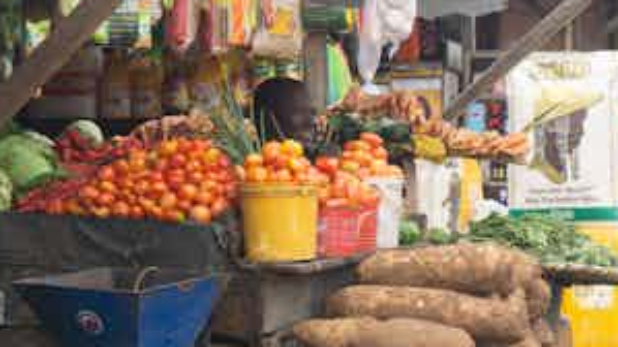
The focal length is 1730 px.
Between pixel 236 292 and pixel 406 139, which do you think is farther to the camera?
pixel 406 139

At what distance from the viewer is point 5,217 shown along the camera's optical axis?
23.0ft

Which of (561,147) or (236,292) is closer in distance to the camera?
(236,292)

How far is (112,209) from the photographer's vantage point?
6.86 m

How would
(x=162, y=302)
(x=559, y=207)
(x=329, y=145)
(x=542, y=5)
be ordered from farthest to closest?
(x=542, y=5) → (x=559, y=207) → (x=329, y=145) → (x=162, y=302)

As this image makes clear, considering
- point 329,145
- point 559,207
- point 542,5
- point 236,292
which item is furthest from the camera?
point 542,5

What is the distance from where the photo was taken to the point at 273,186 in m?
6.67

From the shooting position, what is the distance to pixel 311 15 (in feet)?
43.4

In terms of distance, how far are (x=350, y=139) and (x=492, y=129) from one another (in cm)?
941

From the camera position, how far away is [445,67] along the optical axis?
56.2ft

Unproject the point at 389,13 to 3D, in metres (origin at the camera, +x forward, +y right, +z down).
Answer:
(7.94, 0.37, -0.73)

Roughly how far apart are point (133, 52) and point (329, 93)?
285cm

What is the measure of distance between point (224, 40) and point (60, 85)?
1.31 m

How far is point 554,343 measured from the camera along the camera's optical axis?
27.5ft

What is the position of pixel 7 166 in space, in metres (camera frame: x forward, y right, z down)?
(7.71, -1.32, -0.03)

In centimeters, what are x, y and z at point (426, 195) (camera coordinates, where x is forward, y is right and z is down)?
(848, 58, 11)

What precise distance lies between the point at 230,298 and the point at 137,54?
4.73 meters

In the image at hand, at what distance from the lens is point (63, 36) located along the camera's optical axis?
21.7ft

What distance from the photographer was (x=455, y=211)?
8.76 metres

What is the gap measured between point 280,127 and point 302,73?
467 cm

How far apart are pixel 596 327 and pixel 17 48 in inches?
145

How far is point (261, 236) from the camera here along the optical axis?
670 cm

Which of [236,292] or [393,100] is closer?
[236,292]
